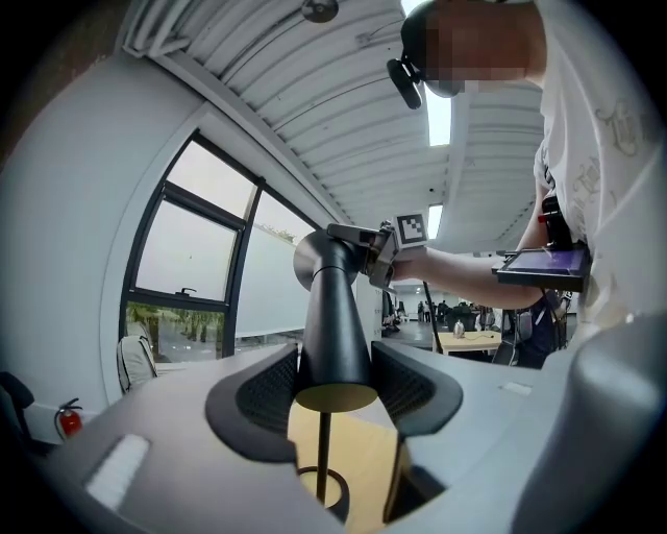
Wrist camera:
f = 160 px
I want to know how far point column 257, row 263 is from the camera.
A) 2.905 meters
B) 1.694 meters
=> B) 1.694 meters
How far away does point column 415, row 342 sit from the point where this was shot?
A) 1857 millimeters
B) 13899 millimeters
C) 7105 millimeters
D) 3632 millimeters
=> D) 3632 millimeters
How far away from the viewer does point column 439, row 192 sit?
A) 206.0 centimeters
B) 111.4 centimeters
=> A) 206.0 centimeters
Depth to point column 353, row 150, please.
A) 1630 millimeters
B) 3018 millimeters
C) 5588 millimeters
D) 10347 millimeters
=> A) 1630 millimeters
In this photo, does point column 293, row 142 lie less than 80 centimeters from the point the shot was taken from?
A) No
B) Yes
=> A) No
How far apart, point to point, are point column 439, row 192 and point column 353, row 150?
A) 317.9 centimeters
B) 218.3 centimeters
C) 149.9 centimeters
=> C) 149.9 centimeters
